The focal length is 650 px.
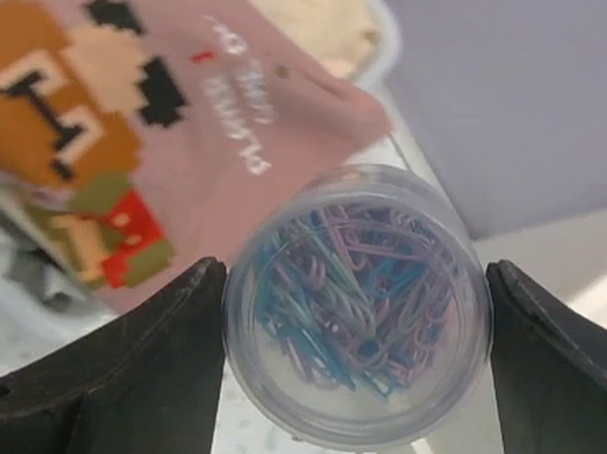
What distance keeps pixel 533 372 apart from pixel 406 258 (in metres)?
0.049

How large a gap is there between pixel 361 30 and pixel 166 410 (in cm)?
42.4

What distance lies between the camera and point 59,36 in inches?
12.90

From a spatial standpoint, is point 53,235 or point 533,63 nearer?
point 53,235

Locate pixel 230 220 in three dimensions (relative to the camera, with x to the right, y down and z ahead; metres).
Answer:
(-0.044, -0.004, 0.407)

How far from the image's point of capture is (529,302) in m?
0.109

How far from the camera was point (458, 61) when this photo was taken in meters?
0.537

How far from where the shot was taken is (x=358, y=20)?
477 mm

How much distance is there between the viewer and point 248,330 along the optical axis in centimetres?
14.4

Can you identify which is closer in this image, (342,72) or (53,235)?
(53,235)

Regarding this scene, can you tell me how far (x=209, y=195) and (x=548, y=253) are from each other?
244 mm

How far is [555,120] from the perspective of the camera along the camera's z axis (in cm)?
48.4

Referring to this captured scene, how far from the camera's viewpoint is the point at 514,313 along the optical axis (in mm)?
108

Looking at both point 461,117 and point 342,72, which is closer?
point 342,72

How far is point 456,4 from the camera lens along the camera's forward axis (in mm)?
507

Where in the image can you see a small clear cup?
(355,312)

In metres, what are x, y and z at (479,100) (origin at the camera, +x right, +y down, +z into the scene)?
(0.152, -0.108, 0.539)

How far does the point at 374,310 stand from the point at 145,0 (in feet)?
0.857
